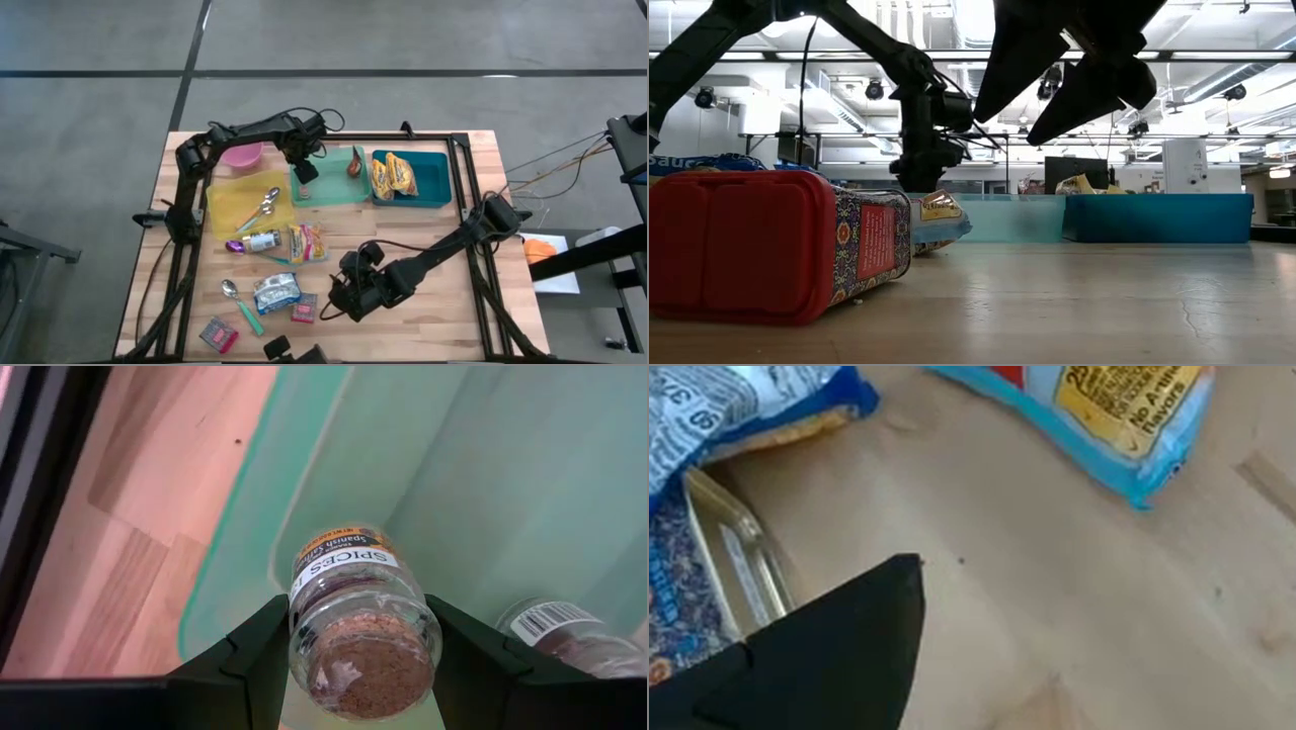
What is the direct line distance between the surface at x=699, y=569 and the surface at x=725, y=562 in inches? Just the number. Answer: 0.4
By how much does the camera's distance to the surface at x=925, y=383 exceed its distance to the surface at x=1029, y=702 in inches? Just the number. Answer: 1.8
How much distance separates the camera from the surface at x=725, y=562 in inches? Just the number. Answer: 7.7
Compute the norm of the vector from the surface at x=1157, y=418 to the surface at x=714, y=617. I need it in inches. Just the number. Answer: 4.9
